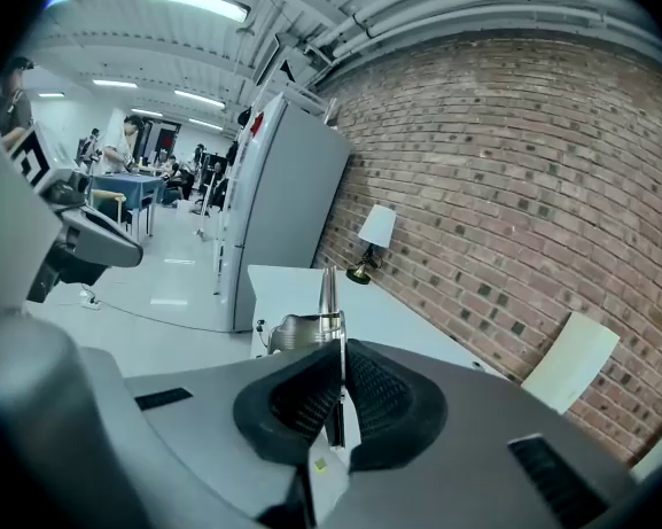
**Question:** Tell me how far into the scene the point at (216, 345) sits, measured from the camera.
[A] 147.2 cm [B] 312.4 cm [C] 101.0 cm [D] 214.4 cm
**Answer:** [C]

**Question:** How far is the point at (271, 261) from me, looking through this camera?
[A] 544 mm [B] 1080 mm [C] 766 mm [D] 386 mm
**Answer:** [B]

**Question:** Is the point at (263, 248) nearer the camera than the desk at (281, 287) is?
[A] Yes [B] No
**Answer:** [B]

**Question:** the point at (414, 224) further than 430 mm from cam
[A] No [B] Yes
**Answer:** [B]

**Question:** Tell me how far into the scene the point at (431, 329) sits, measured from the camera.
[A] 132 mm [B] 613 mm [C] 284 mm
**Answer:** [B]

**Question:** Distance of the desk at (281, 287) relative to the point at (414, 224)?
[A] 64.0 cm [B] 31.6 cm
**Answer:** [A]

